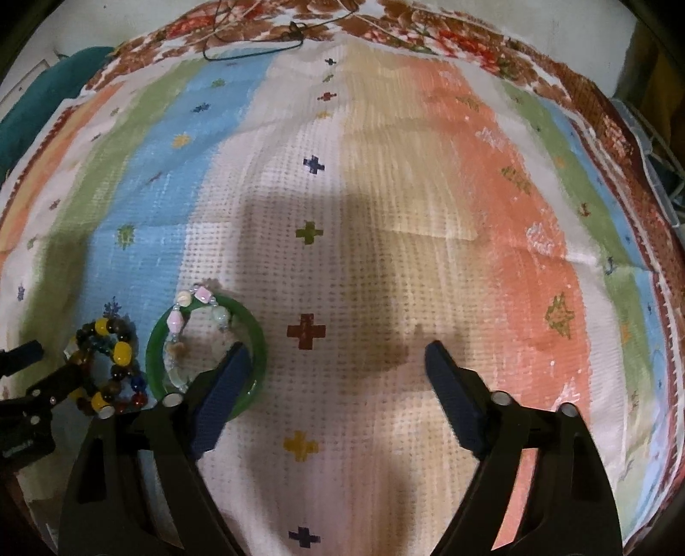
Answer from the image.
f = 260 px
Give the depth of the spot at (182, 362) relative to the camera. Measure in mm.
about 119 millimetres
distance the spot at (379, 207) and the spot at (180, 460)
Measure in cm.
about 16.5 centimetres
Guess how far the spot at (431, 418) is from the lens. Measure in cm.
about 11.8 centimetres
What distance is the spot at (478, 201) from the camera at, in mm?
about 179 millimetres
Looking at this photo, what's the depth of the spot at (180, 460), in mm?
about 45 millimetres
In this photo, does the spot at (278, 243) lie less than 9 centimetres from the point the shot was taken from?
no
